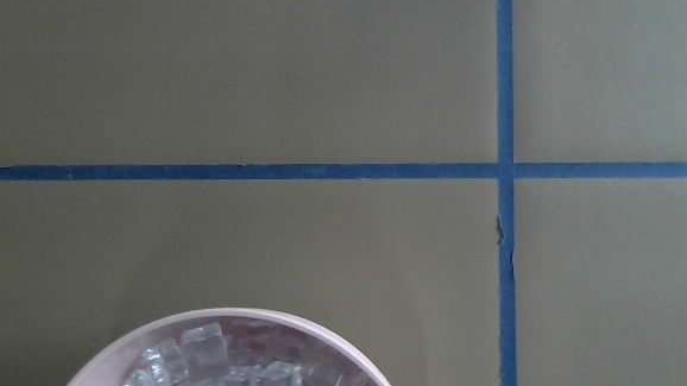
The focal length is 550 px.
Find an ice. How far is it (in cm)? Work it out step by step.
Position in the image: (205, 347)
Edge pixels: (199, 327), (212, 377)
Size in pixels = sqrt((212 - 199)**2 + (377 - 327)**2) = 52 px
Physical size ~ 2.8 cm
Depth = focal length * physical size / size in pixels = 550 * 2.8 / 52 = 29.6 cm
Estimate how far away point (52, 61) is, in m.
0.374
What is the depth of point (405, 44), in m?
0.363
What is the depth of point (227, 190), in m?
0.365
